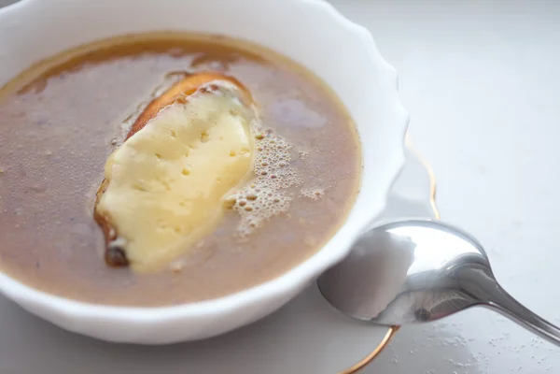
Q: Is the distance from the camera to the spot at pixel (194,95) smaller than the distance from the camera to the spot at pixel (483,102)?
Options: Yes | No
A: Yes
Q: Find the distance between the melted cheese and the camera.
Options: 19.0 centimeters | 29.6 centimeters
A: 29.6 centimeters
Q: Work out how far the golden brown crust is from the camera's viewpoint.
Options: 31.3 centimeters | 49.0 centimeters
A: 31.3 centimeters
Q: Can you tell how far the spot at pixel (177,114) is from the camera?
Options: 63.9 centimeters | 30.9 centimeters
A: 30.9 centimeters
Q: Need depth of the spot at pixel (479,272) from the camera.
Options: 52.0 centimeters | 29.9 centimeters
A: 29.9 centimeters
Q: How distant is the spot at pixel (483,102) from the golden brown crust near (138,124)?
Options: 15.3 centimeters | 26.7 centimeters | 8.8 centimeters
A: 15.3 centimeters
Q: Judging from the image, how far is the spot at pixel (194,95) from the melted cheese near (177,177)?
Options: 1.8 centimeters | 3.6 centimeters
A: 3.6 centimeters
